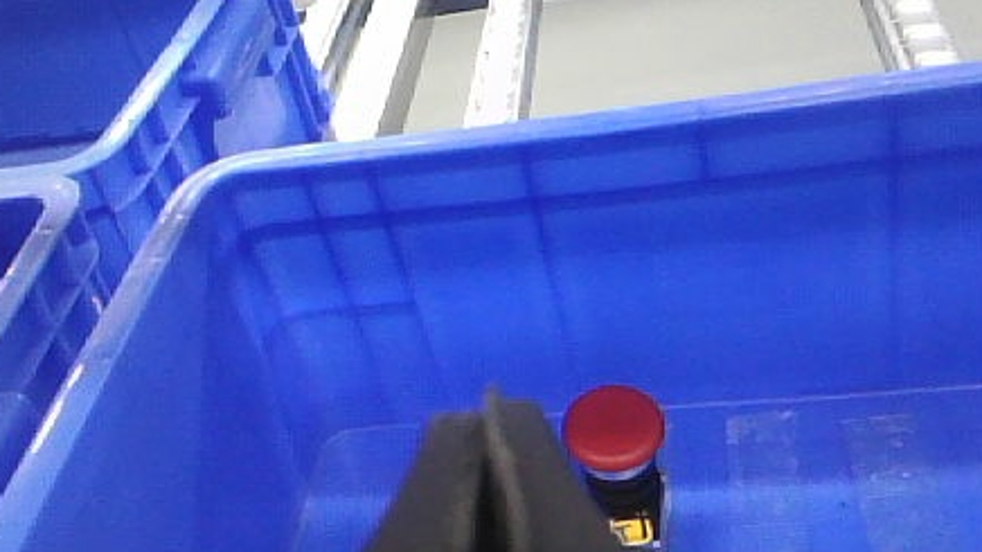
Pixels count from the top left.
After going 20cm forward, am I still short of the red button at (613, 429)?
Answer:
Yes
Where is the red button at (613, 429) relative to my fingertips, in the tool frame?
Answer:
52mm to the right, then 162mm down, then 264mm forward
